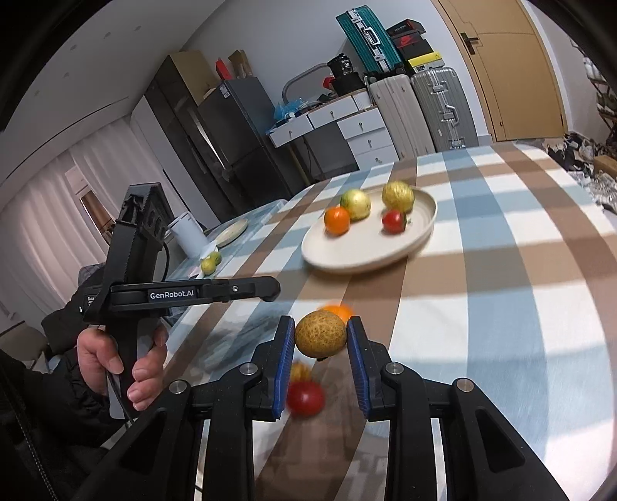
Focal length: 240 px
Identify whichever of the small plate at (x=231, y=233) and the speckled tan fruit at (x=320, y=334) lies farther from the camera. Reply in plain English. -> Looks like the small plate.
Estimate depth: the white cup at (x=189, y=239). Reply in plain English. -> About 43.0 inches.
Out of point (x=259, y=244) and point (x=317, y=459), which is closer in? Reply in plain English. -> Point (x=317, y=459) is the nearer one.
How far back from the lens is the red fruit at (x=305, y=399)? Reply in plain English. -> About 6.0 inches from the camera.
Does the gap between the lens and point (x=417, y=344) exceed 3.8 inches? Write 1 for yes and 0 for no. -> 1
Tell me the distance from the camera to point (x=311, y=379). Reply in plain English. -> Somewhere near 7.5 inches.
Is point (x=455, y=230) in excess of 5 inches from the lens? Write 1 for yes and 0 for no. -> 1
